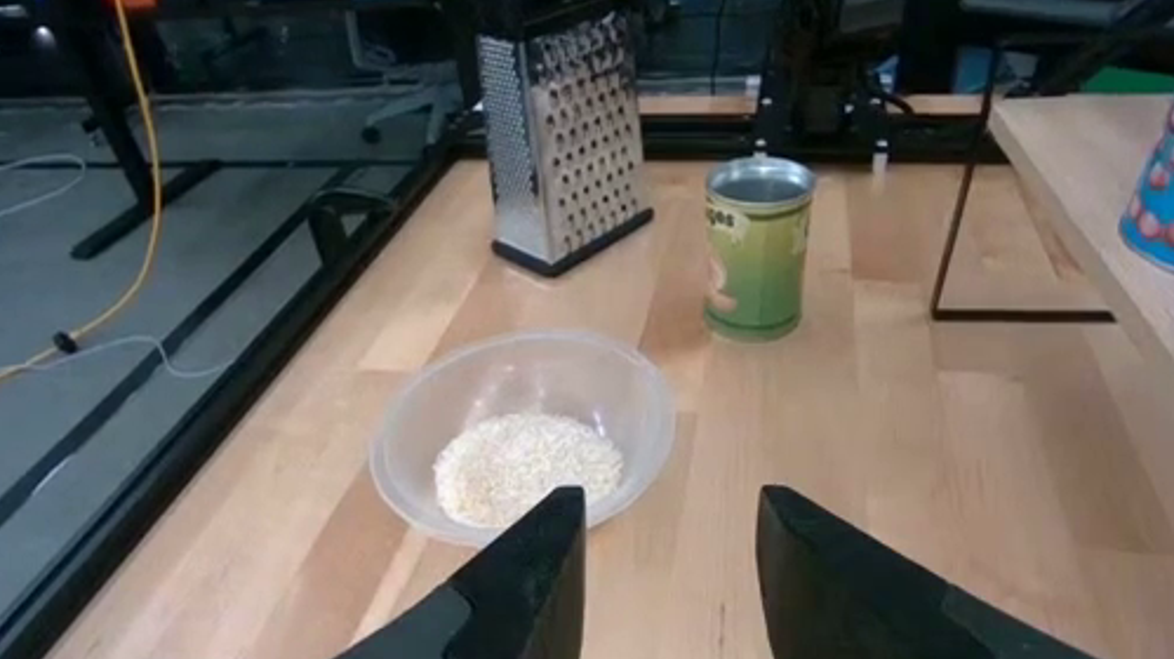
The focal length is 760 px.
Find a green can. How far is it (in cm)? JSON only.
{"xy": [761, 187], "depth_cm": 48.1}
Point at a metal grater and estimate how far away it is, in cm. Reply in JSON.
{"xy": [556, 78], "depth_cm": 52.5}
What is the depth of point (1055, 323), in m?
0.493
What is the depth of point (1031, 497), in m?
0.385
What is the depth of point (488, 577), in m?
0.075
